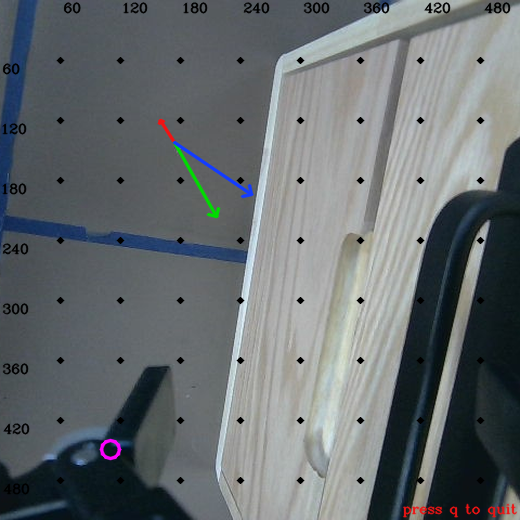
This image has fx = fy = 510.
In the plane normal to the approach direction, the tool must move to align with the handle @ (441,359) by 3 cm right and 1 cm up.
